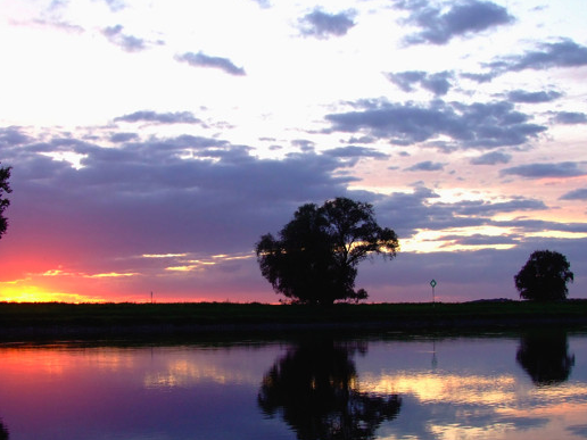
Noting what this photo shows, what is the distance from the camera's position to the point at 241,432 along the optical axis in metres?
17.4

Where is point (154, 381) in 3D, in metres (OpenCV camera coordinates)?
(-5.24, 6.07, 28.53)

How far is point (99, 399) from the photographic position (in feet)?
76.4

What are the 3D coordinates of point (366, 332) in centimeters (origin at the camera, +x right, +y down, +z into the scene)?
(721, 1123, 7678)

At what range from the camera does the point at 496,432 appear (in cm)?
1726

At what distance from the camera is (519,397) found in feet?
77.6

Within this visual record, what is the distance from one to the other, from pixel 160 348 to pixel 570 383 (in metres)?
28.1

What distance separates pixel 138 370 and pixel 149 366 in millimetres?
1772

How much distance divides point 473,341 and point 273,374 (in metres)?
30.0

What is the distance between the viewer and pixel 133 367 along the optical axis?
113 feet

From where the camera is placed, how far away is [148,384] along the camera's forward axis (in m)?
27.4

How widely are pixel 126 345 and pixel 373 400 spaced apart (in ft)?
109

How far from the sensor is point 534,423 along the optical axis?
61.1 ft

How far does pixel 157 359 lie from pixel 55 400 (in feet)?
53.1

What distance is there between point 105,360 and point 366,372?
14.2 m

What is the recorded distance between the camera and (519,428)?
17.9m

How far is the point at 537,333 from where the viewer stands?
7255 centimetres

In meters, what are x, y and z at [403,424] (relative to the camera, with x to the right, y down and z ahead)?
(2.62, 4.91, 18.41)
